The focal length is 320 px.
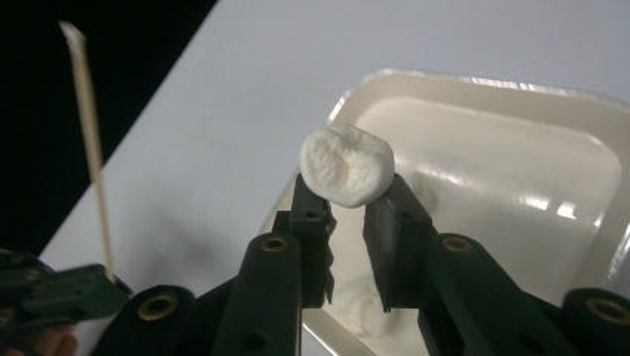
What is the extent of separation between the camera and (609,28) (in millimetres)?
157

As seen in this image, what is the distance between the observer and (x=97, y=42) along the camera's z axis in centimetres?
51.0

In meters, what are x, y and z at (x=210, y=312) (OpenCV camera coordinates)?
(-0.020, 0.026, 0.062)

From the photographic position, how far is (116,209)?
351 mm

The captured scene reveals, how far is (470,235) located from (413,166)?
48 mm

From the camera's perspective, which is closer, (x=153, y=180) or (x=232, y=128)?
(x=232, y=128)

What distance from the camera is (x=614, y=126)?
0.128m

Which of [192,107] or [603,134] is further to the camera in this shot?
[192,107]

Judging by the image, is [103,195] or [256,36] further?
[103,195]

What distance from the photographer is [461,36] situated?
20.2cm

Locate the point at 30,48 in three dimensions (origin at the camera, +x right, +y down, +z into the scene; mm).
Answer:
(-424, -196, 480)

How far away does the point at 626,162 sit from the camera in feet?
0.415

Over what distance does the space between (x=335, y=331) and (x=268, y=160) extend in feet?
0.443

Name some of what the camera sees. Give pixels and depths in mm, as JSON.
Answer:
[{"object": "marshmallow", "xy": [345, 174], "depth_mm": 88}, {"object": "tray", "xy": [477, 92], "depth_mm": 166}]

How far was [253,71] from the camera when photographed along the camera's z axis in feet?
1.043

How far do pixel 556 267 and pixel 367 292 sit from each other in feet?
0.263

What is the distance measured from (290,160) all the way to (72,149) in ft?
1.633

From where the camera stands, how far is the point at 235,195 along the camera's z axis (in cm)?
25.4
